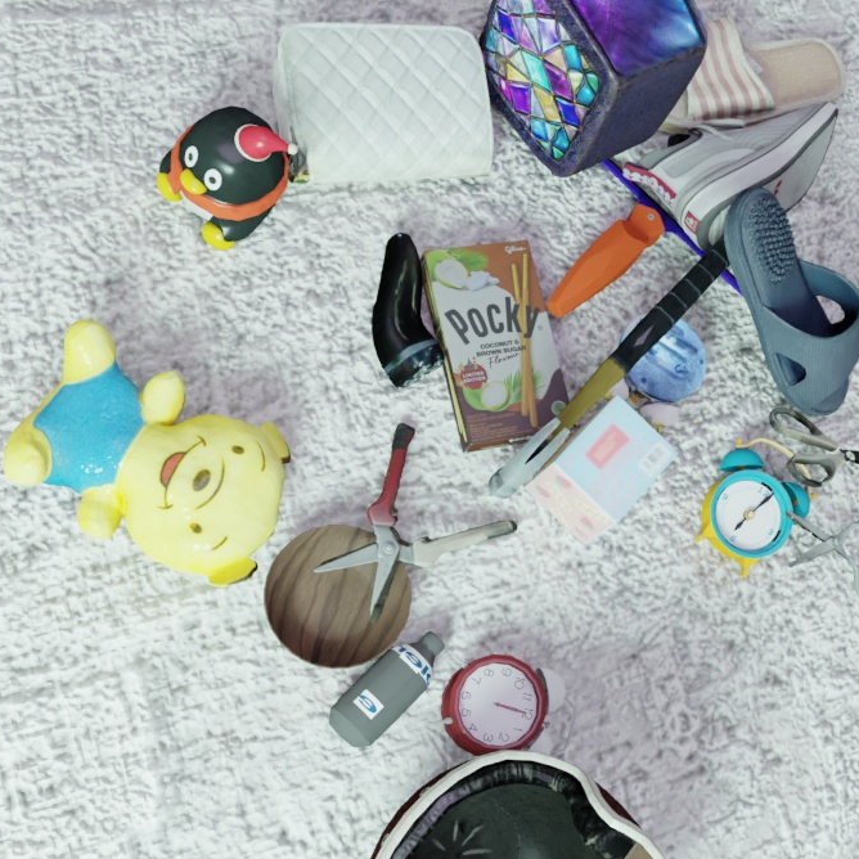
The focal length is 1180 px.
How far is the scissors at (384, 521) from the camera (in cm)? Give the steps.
Edges: (314, 571), (516, 525)
True size across the line of sight ≈ 17.7 cm
Size in the image = sqrt((516 - 314)^2 + (571 - 525)^2) = 207 px
Depth = focal length * true size / size in the image = 1180 * 17.7 / 207 = 100.9 cm
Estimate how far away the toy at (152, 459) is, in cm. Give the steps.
Edges: (43, 400), (272, 534)
True size across the line of sight ≈ 21.1 cm
Size in the image = sqrt((272 - 43)^2 + (534 - 400)^2) = 265 px
Depth = focal length * true size / size in the image = 1180 * 21.1 / 265 = 94.0 cm
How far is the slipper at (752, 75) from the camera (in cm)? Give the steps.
Edges: (675, 103), (843, 88)
True size across the line of sight ≈ 17.8 cm
Size in the image = sqrt((843 - 675)^2 + (103 - 88)^2) = 169 px
Depth = focal length * true size / size in the image = 1180 * 17.8 / 169 = 124.3 cm
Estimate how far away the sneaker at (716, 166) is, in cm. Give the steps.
Edges: (645, 192), (838, 105)
True size across the line of sight ≈ 21.6 cm
Size in the image = sqrt((838 - 645)^2 + (192 - 105)^2) = 212 px
Depth = focal length * true size / size in the image = 1180 * 21.6 / 212 = 120.2 cm
